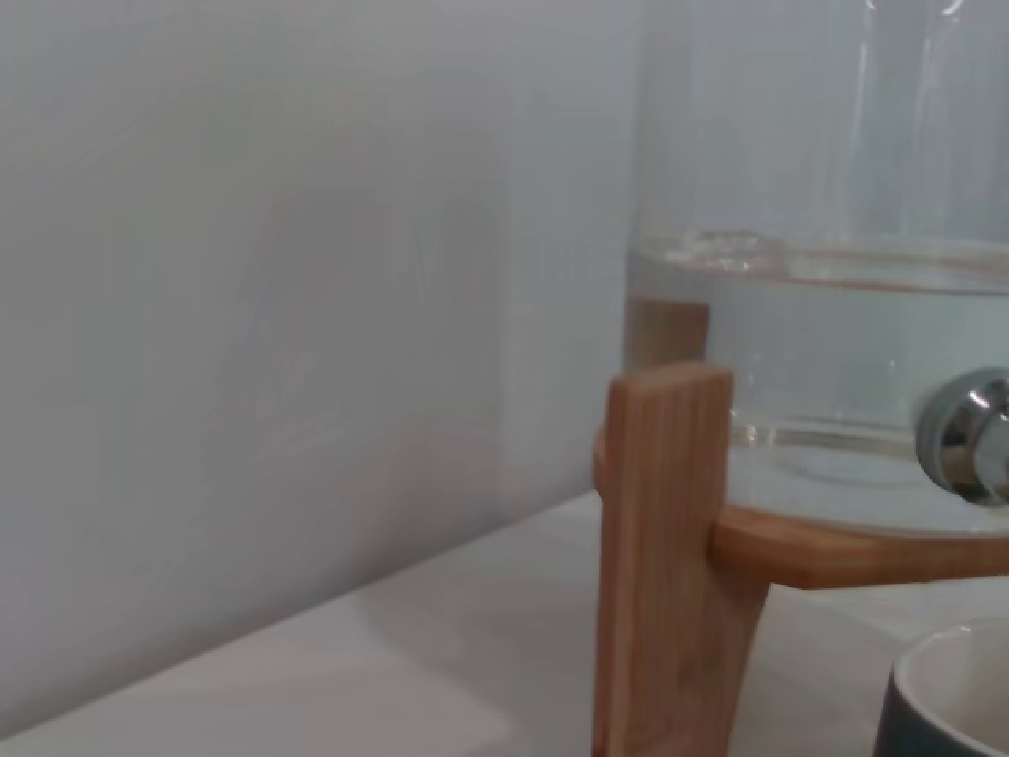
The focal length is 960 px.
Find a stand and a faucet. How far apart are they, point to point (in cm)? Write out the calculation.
Stand: at (661, 554), depth: about 24.4 cm
Faucet: at (973, 434), depth: about 22.8 cm
Difference across the image: about 7.7 cm
Depth difference = 24.4 - 22.8 = 1.6 cm
Total distance = sqrt(difference across the image^2 + depth difference^2) = sqrt(7.7^2 + 1.6^2) = 7.9 cm
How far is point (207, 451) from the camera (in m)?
0.372
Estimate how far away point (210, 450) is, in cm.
37.3
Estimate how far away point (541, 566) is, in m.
0.454
